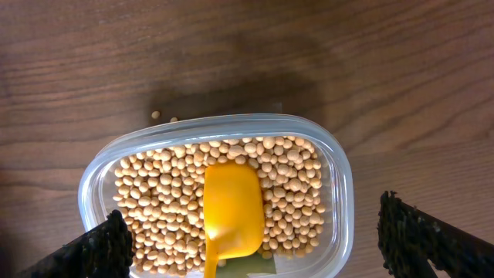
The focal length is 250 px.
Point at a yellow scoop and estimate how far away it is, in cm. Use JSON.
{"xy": [234, 213], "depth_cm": 15.1}
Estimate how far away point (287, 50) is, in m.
0.195
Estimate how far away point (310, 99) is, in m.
0.205
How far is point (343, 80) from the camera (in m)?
0.202
